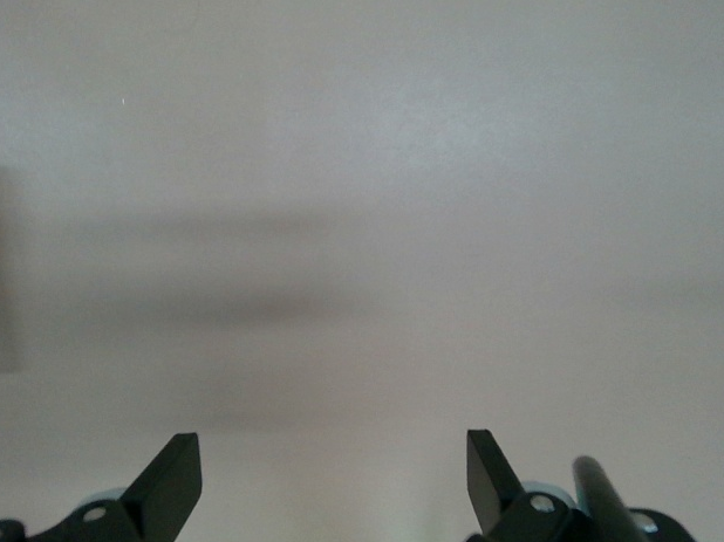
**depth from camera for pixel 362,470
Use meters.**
approximately 0.61 meters

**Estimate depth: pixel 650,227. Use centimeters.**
approximately 53 centimeters

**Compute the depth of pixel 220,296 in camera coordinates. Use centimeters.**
approximately 55 centimeters

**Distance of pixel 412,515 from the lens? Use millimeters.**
approximately 624 millimeters

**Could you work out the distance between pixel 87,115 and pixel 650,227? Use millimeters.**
approximately 659 millimeters

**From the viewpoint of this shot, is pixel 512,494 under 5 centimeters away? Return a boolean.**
false

